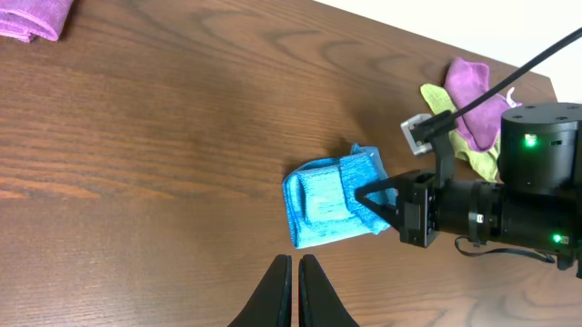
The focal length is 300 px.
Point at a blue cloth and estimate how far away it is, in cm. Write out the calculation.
Location: (328, 217)
Edge pixels: (329, 158), (345, 238)
Size in the image = sqrt((345 - 329)**2 + (238 - 158)**2) = 82 px
Actual size ~ 11.2 cm
Depth = focal length * actual size / size in the image = 300 * 11.2 / 82 = 41.0 cm
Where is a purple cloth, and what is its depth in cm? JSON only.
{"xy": [31, 17], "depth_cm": 29.0}
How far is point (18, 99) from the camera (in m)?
0.299
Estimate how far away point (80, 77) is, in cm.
32.9
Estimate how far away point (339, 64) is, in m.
0.506
